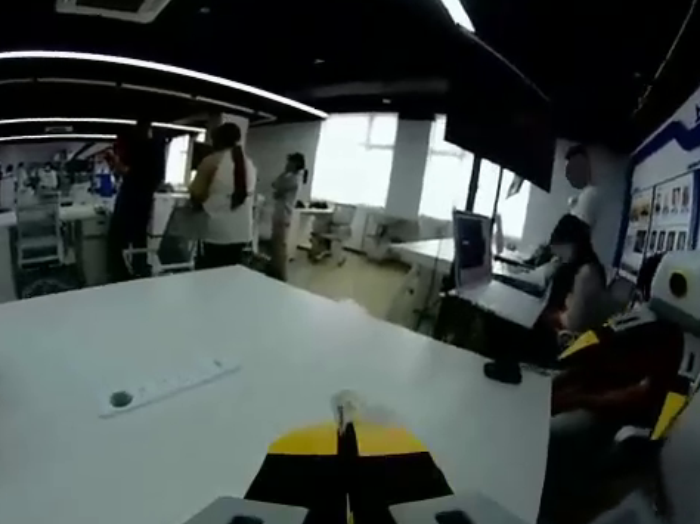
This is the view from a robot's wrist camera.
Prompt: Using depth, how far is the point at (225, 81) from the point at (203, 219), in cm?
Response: Around 294.1 cm, point to point.

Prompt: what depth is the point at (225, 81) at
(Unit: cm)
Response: Looks like 362.2 cm.

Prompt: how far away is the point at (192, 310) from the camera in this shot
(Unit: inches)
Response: About 29.7 in.

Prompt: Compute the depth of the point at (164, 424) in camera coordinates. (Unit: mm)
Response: I'd estimate 356 mm.

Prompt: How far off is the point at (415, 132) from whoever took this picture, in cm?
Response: It's 480.5 cm away.

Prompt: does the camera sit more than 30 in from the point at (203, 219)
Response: yes

